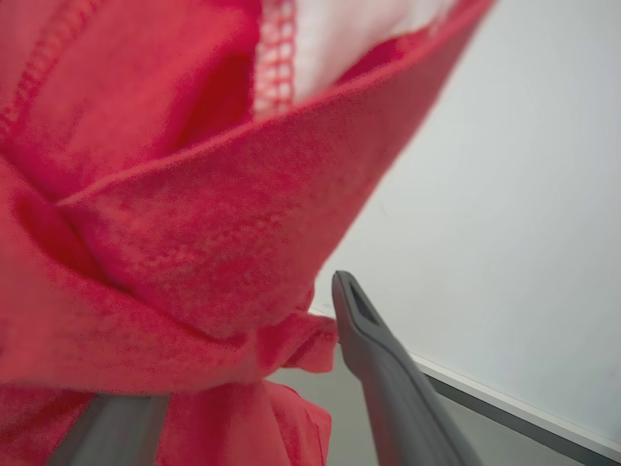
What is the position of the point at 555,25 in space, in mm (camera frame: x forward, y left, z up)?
(353, -252, 214)

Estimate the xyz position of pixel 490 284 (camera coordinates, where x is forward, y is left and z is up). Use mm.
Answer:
(524, -282, -83)

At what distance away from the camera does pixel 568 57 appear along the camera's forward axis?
0.358m

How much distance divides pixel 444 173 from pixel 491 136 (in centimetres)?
7.6

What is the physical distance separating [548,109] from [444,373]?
50.0 centimetres

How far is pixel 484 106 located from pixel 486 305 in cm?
31.2

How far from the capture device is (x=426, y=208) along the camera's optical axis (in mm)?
531

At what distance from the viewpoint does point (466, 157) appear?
46.3cm

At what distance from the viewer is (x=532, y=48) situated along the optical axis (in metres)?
0.372

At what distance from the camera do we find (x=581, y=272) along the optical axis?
0.438 meters

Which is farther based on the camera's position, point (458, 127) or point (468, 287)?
point (468, 287)

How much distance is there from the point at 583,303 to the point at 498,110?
28.7 centimetres

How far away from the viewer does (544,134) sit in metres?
0.400

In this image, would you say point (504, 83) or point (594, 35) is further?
point (504, 83)

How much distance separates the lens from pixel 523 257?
1.558 ft

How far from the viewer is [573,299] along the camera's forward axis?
458 millimetres

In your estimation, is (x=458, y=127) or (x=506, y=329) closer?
(x=458, y=127)
